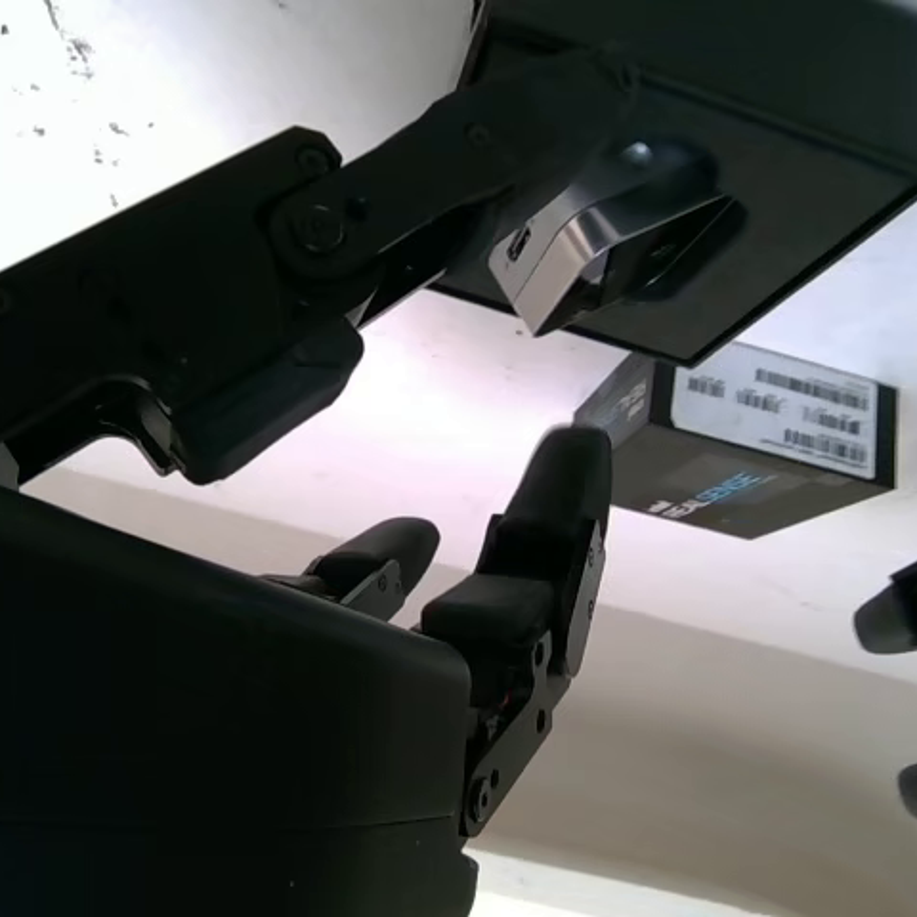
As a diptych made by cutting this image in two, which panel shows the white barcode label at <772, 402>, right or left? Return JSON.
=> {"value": "right"}
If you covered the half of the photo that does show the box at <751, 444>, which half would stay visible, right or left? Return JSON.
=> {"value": "left"}
